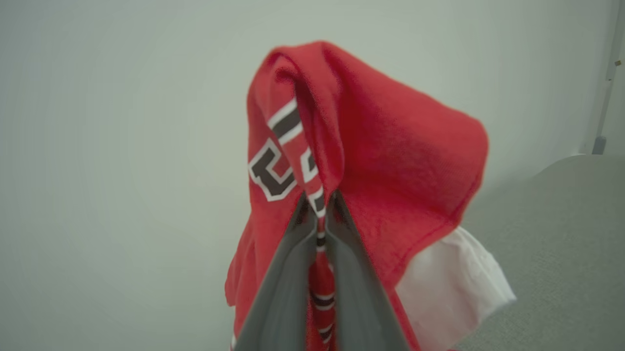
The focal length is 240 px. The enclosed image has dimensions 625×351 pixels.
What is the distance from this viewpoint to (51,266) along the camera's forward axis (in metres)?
0.290

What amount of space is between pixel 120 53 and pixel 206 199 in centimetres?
20.4

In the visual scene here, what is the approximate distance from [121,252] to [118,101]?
8.17 inches

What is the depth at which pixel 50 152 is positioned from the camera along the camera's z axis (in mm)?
250

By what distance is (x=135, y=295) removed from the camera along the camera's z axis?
364 mm

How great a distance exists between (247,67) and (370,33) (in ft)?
0.558

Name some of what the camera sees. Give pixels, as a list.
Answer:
- red jersey (390,161)

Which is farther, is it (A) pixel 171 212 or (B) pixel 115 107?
(A) pixel 171 212

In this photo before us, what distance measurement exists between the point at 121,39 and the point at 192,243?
0.282 meters

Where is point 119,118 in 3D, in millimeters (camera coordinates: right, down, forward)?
(-220, -63, 271)

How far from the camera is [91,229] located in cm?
30.0

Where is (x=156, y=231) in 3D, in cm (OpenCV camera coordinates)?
(-22.5, 8.3, 34.5)

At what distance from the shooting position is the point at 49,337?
31.7 cm

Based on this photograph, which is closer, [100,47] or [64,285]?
[100,47]

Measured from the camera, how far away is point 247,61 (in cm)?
30.1

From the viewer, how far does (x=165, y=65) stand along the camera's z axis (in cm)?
26.8

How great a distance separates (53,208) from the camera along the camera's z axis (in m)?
0.270
